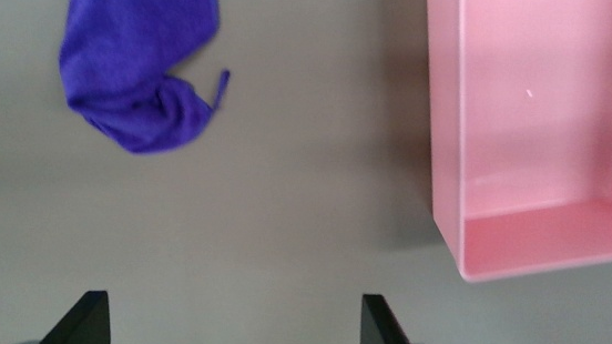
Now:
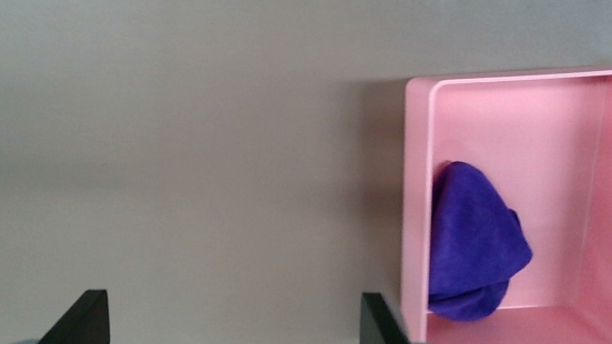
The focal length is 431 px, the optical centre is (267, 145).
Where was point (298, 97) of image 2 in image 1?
[311, 4]
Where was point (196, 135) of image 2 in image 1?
[207, 58]
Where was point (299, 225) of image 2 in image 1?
[323, 143]
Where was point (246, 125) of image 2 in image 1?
[259, 42]
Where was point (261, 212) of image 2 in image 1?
[282, 133]
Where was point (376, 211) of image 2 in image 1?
[401, 120]
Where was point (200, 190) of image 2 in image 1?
[217, 116]
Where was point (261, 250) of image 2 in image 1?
[286, 172]
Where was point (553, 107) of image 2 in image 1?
out of view
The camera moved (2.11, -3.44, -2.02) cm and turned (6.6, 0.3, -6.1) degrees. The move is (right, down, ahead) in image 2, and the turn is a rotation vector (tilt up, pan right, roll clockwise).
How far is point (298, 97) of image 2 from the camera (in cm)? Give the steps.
Match in image 1: (311, 4)
Lens distortion: small
Without the rotation = (311, 4) rotated by (-6.6, -0.3, 6.1) degrees = (319, 62)
Disparity in y = 62 − 97 = -35 px
Pixels from centre = 62 − 145 = -83 px
Depth = (focal length × move down − pixels from centre × move ahead) / disparity = (431 × (-3.44) − (-83) × (-2.02)) / (-35) = (-1482.64 − 167.66) / (-35) = -1650.3 / (-35) = 47.2 cm
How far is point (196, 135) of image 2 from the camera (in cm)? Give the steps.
Match in image 1: (207, 58)
Lens distortion: small
Without the rotation = (207, 58) rotated by (-6.6, -0.3, 6.1) degrees = (213, 103)
Disparity in y = 103 − 135 = -32 px
Pixels from centre = 103 − 145 = -42 px
Depth = (focal length × move down − pixels from centre × move ahead) / disparity = (431 × (-3.44) − (-42) × (-2.02)) / (-32) = (-1482.64 − 84.84) / (-32) = -1567.48 / (-32) = 49.0 cm
